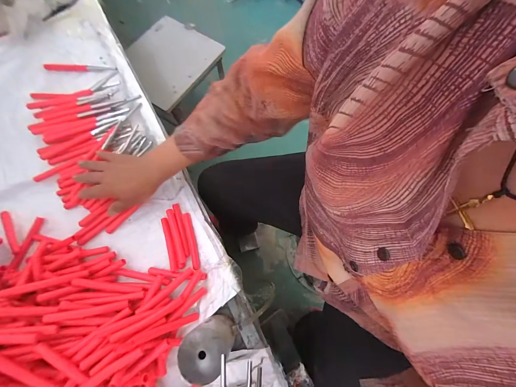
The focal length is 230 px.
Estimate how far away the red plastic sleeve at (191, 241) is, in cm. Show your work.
Edges: (186, 213), (197, 269)
Actual size ≈ 11.0 cm
Apparent size = √((197 − 186)² + (269 − 213)²) = 57 px
Distance = focal length × actual size / apparent size = 230 × 11.0 / 57 = 44.4 cm
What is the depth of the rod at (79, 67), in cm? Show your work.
Edges: (43, 67), (116, 69)
Actual size ≈ 17.4 cm
Apparent size = √((116 − 43)² + (69 − 67)²) = 73 px
Distance = focal length × actual size / apparent size = 230 × 17.4 / 73 = 54.8 cm
